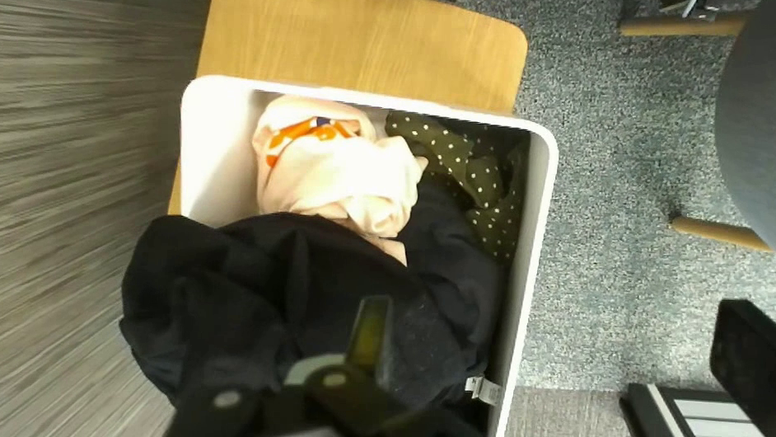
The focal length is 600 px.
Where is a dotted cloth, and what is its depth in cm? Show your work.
Position in the image: (483, 177)
Edges: (447, 188), (510, 136)
Span in pixels = √((510 − 447)² + (188 − 136)²) = 82 px
Physical span ≈ 7.7 cm
Distance from the camera = focal length × physical span ÷ span in pixels = 600 × 7.7 ÷ 82 = 56.3 cm
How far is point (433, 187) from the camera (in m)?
0.579
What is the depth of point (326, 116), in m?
0.549
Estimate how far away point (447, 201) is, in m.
0.575
